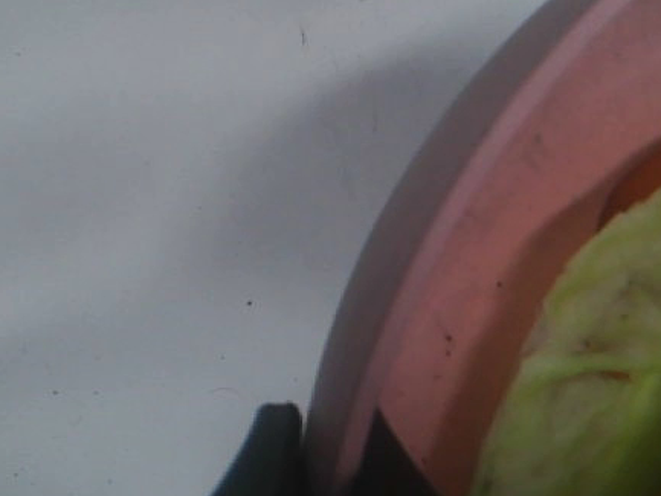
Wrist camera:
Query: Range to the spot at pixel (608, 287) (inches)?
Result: Approx. 4.8 inches
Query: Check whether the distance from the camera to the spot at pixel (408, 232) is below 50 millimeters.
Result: No
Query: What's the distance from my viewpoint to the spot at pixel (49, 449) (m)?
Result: Approx. 0.257 meters
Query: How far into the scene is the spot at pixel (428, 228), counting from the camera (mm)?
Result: Approx. 91 millimeters
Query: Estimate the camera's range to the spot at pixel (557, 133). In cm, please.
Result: Approx. 12.6 centimeters
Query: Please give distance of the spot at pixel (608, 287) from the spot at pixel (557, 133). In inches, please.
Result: Approx. 1.0 inches
